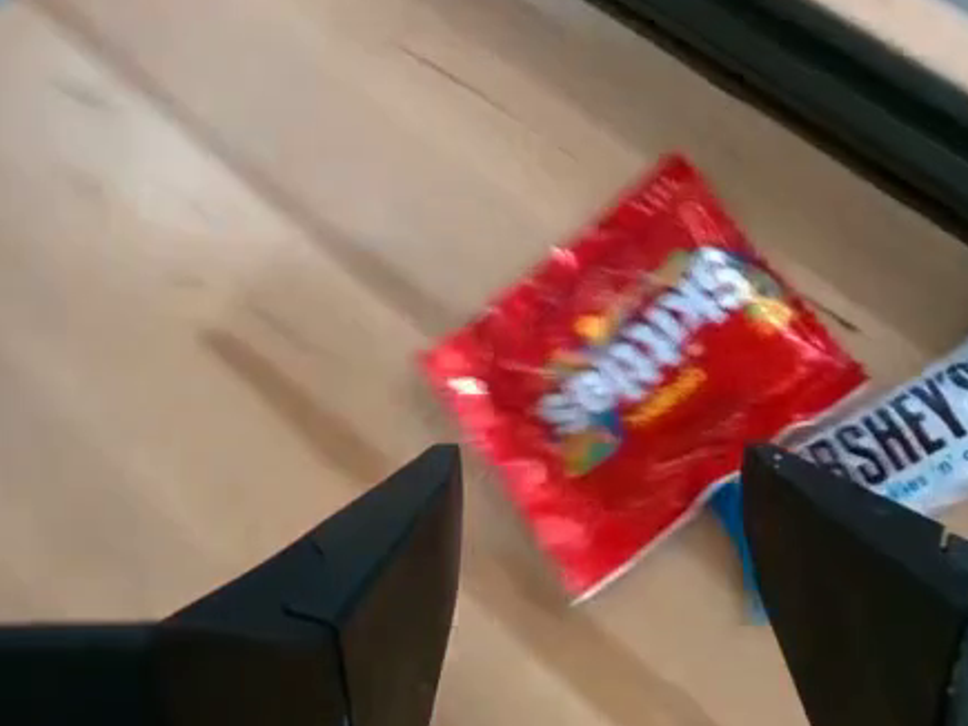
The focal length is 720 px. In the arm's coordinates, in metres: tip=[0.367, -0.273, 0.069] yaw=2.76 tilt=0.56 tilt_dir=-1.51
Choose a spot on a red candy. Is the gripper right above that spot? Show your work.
Red candy: at (646, 373)
Where the gripper would land: (657, 466)
Gap right in the picture ≈ -0.002 m
Gap up in the picture ≈ 0.021 m
Picture right, in the arm's axes = (cos(yaw), sin(yaw)) = (cos(2.76), sin(2.76)) = (-0.928, 0.372)
Picture up, in the arm's axes = (-sin(yaw), cos(yaw)) = (-0.372, -0.928)
Move = gap right · picture right + gap up · picture up = -0.002 · (-0.928, 0.372) + 0.021 · (-0.372, -0.928) = (-0.006, -0.020) m
New position = tip + move = (0.367, -0.273) + (-0.006, -0.020) = (0.361, -0.293) m
Length of the move = √((-0.006)² + (-0.020)²) = 0.021 m
Lined up (within 0.02 m)? 0.021 ≥ 0.02, so no
